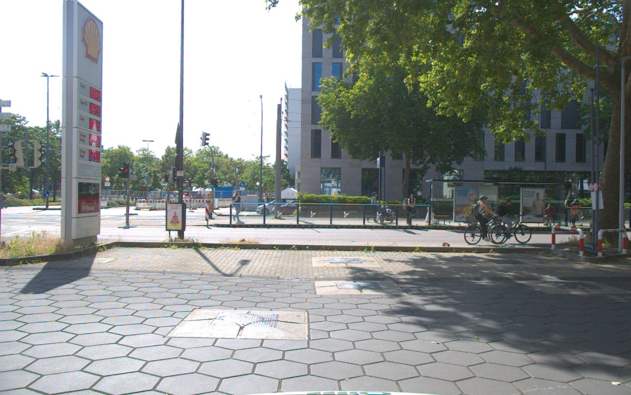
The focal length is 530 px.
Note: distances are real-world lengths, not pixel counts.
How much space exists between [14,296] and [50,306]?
1101 millimetres

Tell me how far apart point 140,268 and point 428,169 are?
5708cm

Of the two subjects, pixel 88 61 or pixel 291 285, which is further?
pixel 88 61

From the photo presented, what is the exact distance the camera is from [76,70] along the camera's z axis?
526 inches

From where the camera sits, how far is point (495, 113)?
22.4 m

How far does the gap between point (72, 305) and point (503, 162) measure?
63.6 metres

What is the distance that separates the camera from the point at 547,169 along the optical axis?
65305 mm

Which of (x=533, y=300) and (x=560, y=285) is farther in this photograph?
(x=560, y=285)

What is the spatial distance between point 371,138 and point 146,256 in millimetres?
40754

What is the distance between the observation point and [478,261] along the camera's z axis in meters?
12.8

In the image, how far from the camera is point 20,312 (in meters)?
6.71

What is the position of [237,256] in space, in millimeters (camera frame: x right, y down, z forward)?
(-2067, 1458, 13142)

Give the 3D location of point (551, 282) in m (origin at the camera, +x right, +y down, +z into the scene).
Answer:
(4.32, 1.57, 9.93)

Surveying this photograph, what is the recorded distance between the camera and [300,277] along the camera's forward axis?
1060 centimetres

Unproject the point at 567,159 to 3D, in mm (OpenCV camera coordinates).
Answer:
(30274, -4027, 65123)

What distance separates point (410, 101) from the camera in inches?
1908

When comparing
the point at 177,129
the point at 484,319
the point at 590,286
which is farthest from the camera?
the point at 177,129

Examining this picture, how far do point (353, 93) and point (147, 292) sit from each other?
4098 cm

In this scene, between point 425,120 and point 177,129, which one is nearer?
point 177,129

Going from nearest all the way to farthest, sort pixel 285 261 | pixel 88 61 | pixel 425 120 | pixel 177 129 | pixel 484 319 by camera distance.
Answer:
pixel 484 319 < pixel 285 261 < pixel 88 61 < pixel 177 129 < pixel 425 120

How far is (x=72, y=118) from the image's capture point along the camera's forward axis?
1344cm

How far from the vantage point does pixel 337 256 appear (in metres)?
13.4

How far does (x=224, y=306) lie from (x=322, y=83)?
47563 mm
